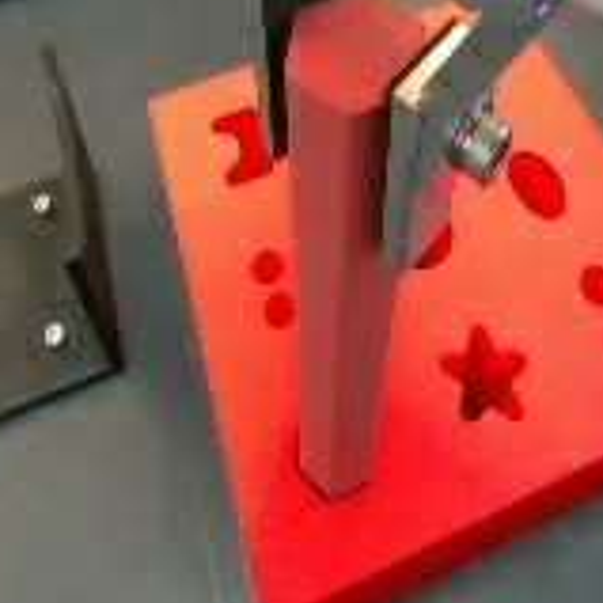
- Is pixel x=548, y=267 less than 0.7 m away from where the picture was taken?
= Yep
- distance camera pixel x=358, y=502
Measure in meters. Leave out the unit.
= 0.231
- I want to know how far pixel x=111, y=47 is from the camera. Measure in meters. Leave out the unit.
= 0.435
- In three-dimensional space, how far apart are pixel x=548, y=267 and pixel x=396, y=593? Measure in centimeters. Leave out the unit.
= 13.3
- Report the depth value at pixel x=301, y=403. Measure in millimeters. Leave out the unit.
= 200
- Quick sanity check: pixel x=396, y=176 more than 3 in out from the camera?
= Yep
